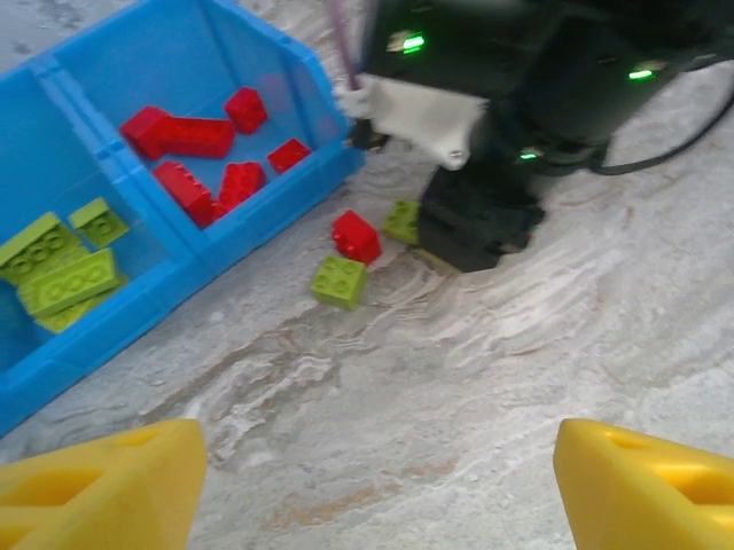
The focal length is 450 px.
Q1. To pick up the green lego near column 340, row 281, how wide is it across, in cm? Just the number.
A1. 3.5

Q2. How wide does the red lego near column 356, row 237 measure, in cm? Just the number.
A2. 4.2

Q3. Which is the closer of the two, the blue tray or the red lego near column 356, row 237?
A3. red lego

